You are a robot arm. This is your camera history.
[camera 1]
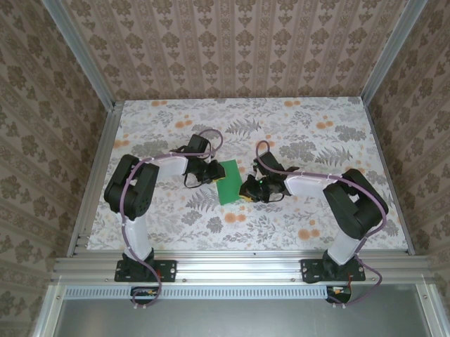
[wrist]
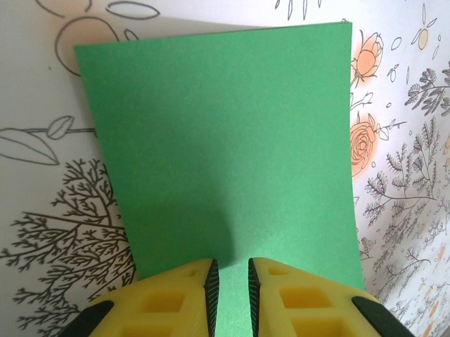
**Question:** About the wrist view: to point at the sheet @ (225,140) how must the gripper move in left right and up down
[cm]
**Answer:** left by 0, then up by 4

